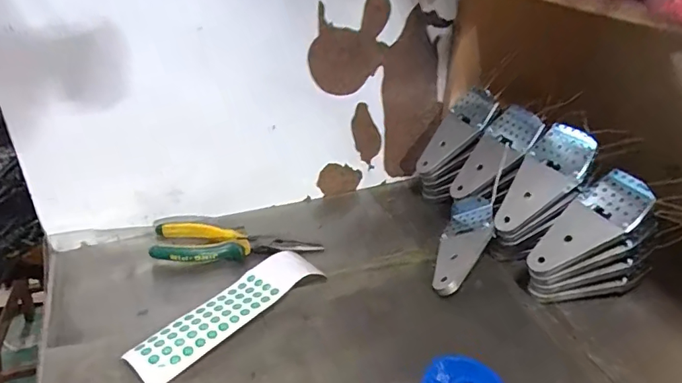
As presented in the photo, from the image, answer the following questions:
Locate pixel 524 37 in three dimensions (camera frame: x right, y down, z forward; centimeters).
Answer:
(24.7, -20.8, 64.5)

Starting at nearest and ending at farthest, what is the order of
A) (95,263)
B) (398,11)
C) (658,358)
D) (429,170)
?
(658,358), (95,263), (398,11), (429,170)

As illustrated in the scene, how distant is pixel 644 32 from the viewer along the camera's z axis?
60.8 centimetres

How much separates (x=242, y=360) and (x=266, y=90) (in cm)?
29.7

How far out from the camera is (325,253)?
1.928ft

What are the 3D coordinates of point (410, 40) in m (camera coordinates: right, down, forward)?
(0.091, -0.199, 0.633)

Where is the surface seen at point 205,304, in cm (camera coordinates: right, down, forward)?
(-13.8, 11.5, 48.7)

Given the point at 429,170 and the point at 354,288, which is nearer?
the point at 354,288

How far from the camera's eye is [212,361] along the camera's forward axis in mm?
439

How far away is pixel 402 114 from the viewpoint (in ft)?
2.259

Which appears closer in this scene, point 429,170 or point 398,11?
point 398,11

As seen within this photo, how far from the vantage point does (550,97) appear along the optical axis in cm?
65.4

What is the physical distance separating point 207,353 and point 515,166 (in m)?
0.411

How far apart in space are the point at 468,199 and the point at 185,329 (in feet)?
1.214

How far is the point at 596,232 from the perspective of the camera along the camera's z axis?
0.503m

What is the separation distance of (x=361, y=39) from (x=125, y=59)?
0.279m

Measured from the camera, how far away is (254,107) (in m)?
0.572

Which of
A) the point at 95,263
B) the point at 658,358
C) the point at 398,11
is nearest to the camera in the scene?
the point at 658,358

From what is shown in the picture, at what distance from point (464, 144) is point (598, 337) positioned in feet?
0.933

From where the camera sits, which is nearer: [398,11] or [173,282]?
[173,282]

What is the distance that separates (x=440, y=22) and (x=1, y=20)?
1.598 feet

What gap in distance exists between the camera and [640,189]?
503 millimetres

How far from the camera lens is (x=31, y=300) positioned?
1.502 m
